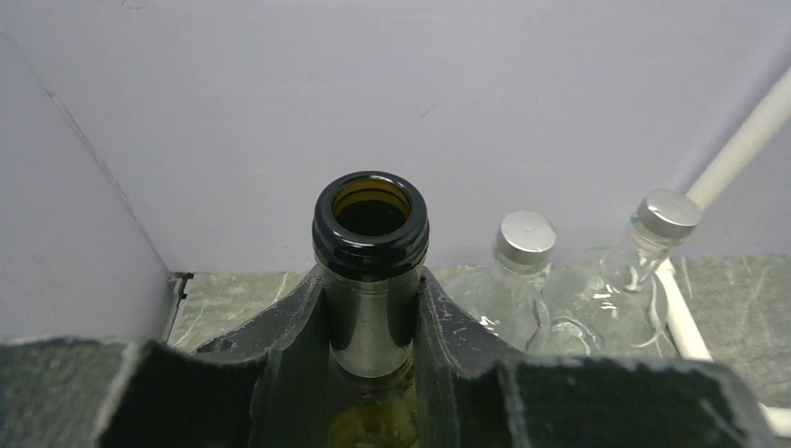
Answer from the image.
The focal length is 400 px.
- What's the grasp width for the chrome bottle cap near [525, 233], in cm?
- 3.1 cm
- Okay, the white pipe near [762, 125] versus the chrome bottle cap near [525, 233]: which one's closer to the camera?
- the chrome bottle cap
